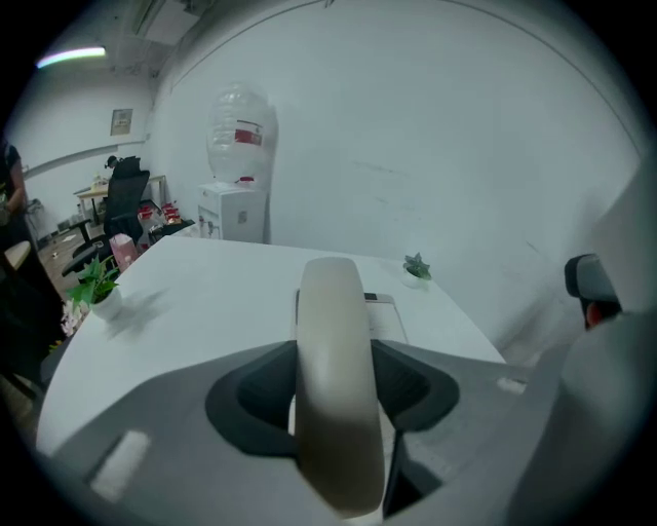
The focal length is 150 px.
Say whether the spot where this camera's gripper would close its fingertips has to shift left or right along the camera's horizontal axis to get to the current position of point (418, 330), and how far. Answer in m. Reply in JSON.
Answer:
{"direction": "right", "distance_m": 0.184}

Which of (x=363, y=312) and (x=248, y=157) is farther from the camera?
(x=248, y=157)

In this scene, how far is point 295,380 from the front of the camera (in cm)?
8.1

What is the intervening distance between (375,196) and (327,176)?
0.224m

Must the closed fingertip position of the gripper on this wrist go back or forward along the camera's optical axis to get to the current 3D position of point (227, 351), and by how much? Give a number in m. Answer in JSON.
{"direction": "forward", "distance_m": 0.072}

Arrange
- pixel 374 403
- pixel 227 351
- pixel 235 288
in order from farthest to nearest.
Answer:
pixel 235 288
pixel 227 351
pixel 374 403

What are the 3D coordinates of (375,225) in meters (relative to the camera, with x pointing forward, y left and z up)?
(0.619, -0.186, 0.161)

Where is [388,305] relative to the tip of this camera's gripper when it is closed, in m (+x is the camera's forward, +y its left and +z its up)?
(0.119, -0.082, -0.011)

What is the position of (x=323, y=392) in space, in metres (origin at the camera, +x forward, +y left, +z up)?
(0.071, 0.004, -0.071)

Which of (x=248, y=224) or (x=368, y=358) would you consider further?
(x=248, y=224)

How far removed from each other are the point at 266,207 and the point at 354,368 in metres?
0.901

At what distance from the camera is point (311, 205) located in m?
0.705

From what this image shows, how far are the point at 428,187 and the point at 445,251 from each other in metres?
0.255

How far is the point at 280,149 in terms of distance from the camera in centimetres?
64.9

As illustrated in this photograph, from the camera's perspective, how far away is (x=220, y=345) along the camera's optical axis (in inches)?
7.30

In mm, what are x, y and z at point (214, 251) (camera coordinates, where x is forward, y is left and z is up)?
(346, 301, 34)

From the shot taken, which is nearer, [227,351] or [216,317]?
[227,351]

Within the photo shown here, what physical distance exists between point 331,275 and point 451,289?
703 mm

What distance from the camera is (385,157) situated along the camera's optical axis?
0.499m

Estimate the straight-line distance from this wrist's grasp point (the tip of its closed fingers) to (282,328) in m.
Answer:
0.166

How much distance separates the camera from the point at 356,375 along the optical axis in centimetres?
7.7

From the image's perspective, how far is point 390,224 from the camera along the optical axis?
591mm

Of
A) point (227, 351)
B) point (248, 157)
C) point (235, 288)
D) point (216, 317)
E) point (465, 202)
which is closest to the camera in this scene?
point (227, 351)

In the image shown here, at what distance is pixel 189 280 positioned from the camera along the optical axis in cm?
25.3

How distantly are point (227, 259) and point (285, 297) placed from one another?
186mm

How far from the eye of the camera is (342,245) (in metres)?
0.719

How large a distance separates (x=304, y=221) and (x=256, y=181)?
344mm
